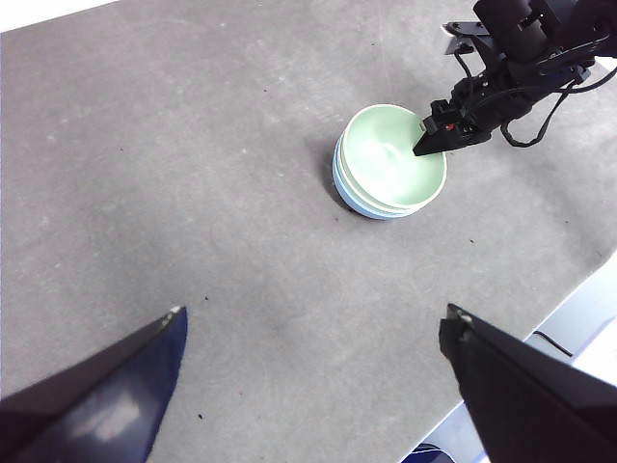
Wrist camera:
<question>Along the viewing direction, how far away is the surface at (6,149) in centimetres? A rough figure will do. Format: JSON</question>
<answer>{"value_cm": 56}</answer>
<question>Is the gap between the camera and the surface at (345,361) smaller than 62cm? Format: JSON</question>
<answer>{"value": true}</answer>
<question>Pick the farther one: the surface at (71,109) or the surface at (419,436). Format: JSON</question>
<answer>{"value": "surface at (71,109)"}</answer>
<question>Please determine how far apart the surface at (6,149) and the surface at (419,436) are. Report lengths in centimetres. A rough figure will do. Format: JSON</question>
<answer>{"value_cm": 60}</answer>
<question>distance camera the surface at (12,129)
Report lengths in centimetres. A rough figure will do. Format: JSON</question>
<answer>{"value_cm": 58}</answer>
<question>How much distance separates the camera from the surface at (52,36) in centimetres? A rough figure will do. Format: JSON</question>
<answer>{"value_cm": 67}</answer>
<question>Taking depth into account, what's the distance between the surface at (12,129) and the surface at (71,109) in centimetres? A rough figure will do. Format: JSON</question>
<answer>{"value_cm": 8}</answer>
